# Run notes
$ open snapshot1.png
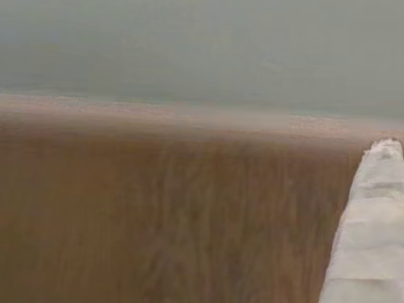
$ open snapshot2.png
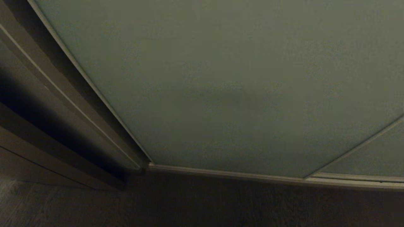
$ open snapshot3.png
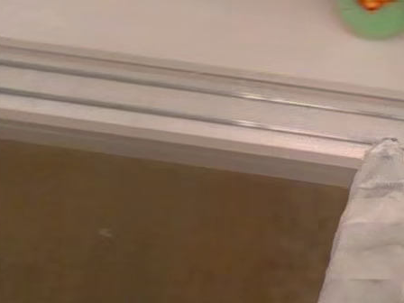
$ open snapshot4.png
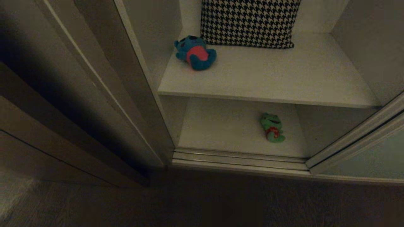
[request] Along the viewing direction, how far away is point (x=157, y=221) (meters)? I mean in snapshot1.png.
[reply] That's 0.78 meters.
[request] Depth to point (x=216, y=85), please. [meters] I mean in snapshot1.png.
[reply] Maybe 0.67 meters.
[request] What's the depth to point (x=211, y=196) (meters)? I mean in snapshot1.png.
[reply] 0.78 meters, roughly.
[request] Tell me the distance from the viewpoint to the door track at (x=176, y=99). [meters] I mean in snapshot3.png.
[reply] About 0.76 meters.
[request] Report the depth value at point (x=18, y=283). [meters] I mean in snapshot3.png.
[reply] I'd estimate 0.76 meters.
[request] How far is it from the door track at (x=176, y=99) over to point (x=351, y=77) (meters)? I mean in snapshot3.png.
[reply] Approximately 0.22 meters.
